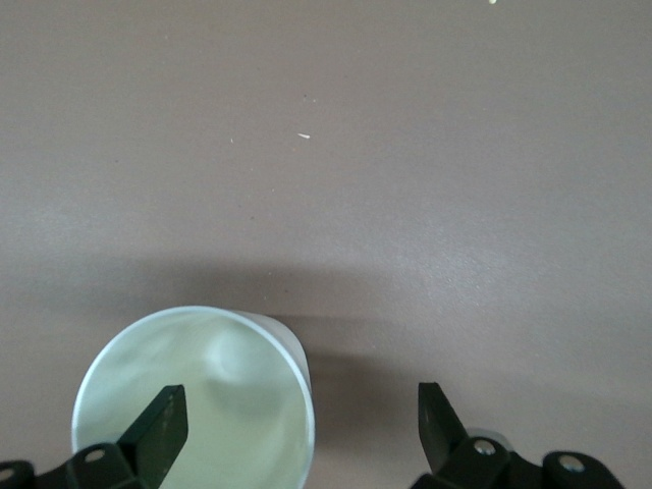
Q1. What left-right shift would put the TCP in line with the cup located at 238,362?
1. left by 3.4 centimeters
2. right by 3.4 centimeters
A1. 1

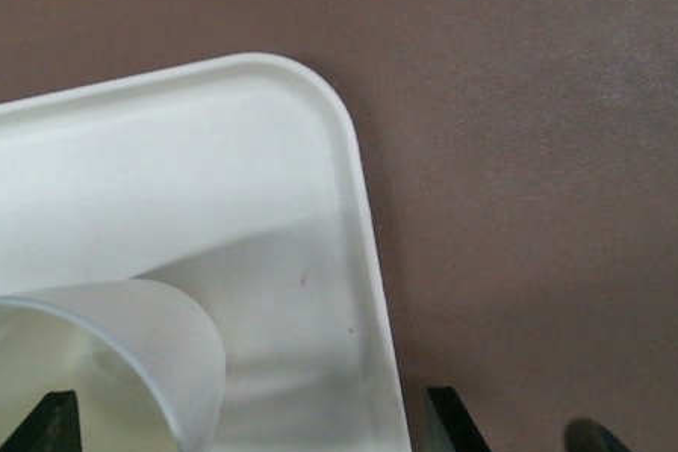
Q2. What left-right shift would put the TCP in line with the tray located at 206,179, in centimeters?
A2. Left by 1.7 centimeters.

